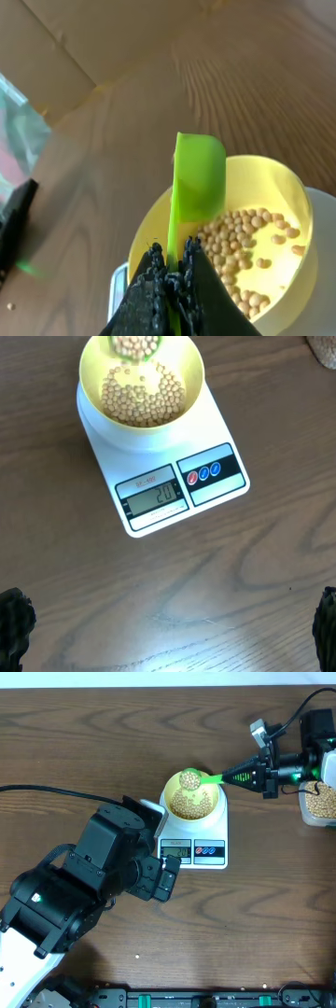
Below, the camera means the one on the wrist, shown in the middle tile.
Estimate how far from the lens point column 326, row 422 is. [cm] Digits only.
38.9
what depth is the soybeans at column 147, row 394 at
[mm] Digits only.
327
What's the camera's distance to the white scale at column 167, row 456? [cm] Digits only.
33.8
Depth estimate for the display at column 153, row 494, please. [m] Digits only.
0.333
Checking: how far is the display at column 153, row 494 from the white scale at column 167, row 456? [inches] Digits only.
1.8
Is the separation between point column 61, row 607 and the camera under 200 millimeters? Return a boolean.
False
